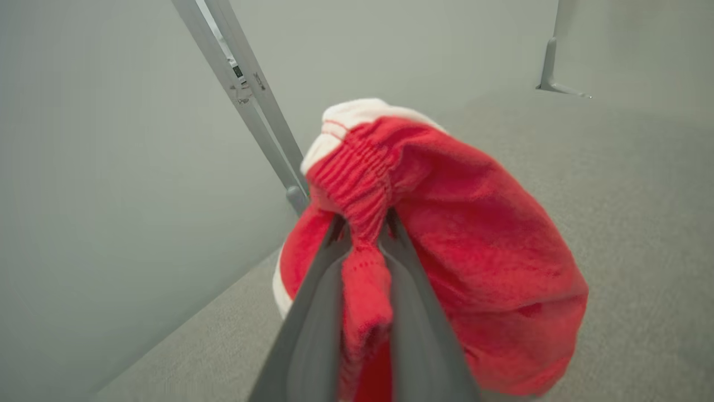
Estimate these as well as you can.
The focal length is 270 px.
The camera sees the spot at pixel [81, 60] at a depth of 36.6 cm.
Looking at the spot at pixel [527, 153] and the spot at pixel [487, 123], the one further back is the spot at pixel [487, 123].
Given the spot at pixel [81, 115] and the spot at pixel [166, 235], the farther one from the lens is the spot at pixel [166, 235].
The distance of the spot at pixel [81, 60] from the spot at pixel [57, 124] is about 10.1 cm.
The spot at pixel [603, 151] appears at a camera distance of 37.9 cm.
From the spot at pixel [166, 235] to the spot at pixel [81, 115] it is 25.3 cm.
